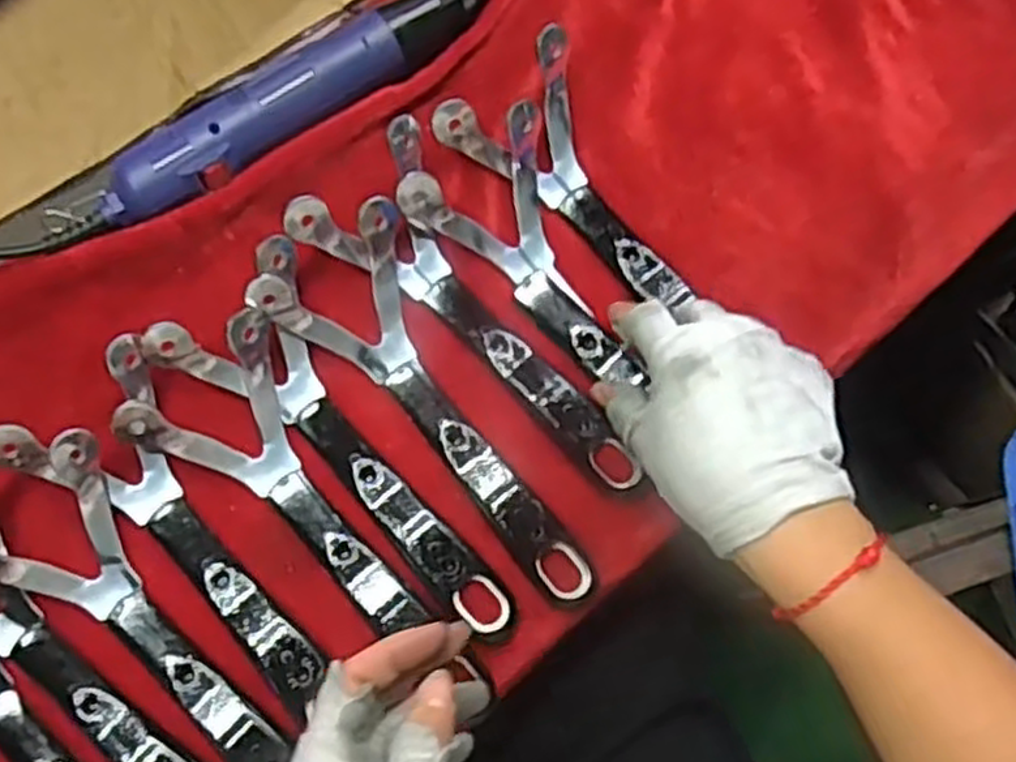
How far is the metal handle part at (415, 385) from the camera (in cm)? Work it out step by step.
Edges: (260, 245), (598, 578)
Physical size ≈ 23.6 cm
Apparent size = √((598 − 260)² + (578 − 245)²) = 474 px
Focal length ≈ 930 px
Distance = focal length × physical size / apparent size = 930 × 23.6 / 474 = 46.3 cm
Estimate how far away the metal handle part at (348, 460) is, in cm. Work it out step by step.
Edges: (138, 337), (517, 616)
Physical size ≈ 23.0 cm
Apparent size = √((517 − 138)² + (616 − 337)²) = 471 px
Distance = focal length × physical size / apparent size = 930 × 23.0 / 471 = 45.4 cm
